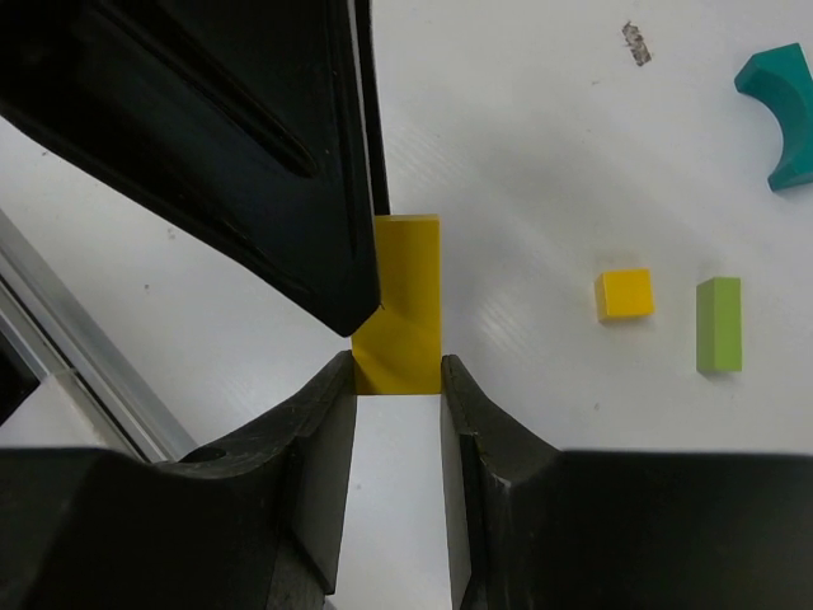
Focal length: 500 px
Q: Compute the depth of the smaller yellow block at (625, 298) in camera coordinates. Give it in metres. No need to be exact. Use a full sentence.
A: From the viewpoint of this photo, the smaller yellow block at (625, 298) is 0.27m away.
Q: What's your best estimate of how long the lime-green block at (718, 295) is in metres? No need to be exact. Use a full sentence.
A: The estimated length of the lime-green block at (718, 295) is 0.05m.
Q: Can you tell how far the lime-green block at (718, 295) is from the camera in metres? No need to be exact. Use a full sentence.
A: From the lens, the lime-green block at (718, 295) is about 0.26m away.
